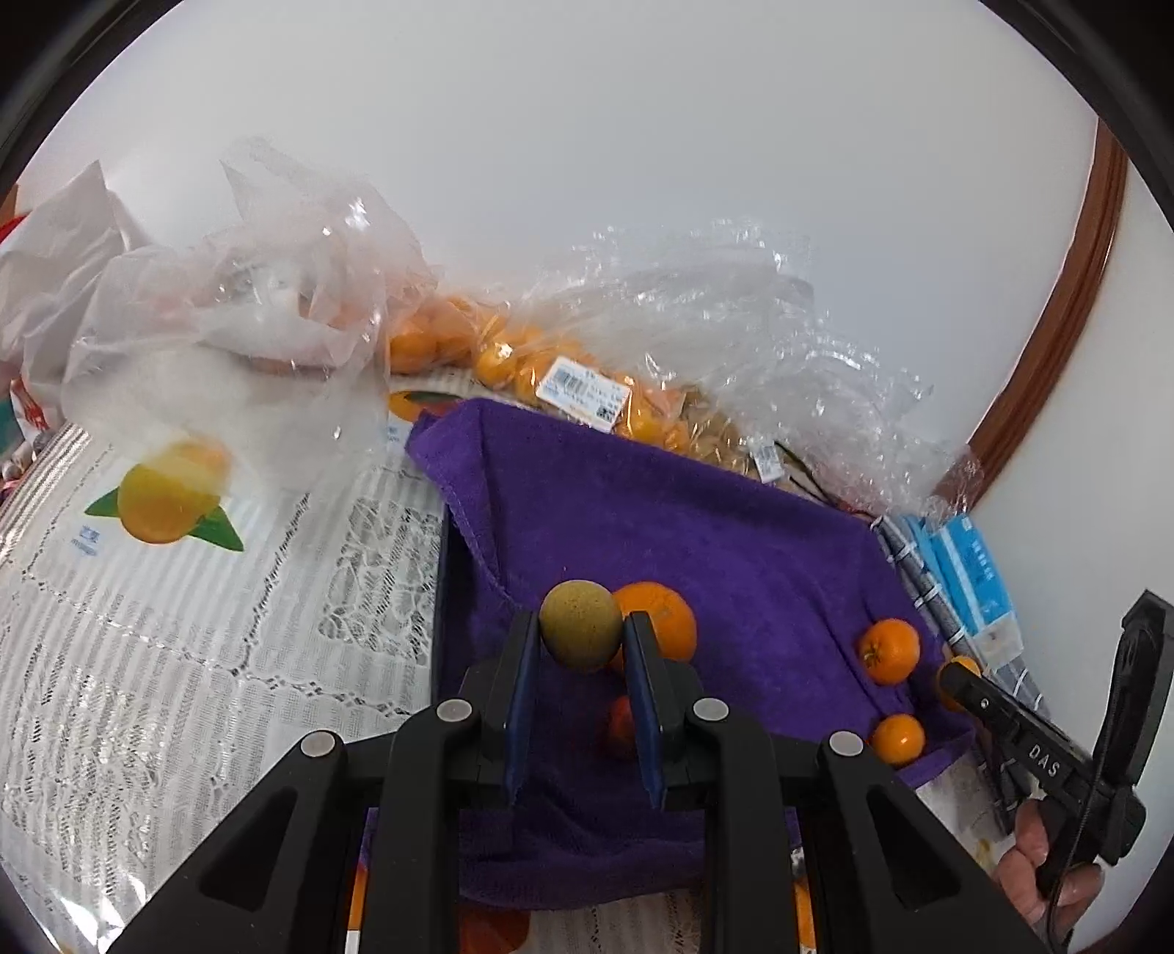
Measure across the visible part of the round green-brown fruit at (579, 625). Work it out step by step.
Real span ≈ 2.3 cm
Edge pixels: (570, 668), (590, 581)
Span in the image = √((590 − 570)² + (668 − 581)²) = 89 px
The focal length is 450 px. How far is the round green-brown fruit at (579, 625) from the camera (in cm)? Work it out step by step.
Distance from the camera = focal length × real span ÷ span in the image = 450 × 2.3 ÷ 89 = 11.6 cm
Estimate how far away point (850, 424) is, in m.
0.417
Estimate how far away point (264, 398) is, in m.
0.202
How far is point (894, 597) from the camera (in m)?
0.280
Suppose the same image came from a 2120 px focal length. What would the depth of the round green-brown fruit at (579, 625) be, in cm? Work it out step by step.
Distance from the camera = focal length × real span ÷ span in the image = 2120 × 2.3 ÷ 89 = 54.8 cm
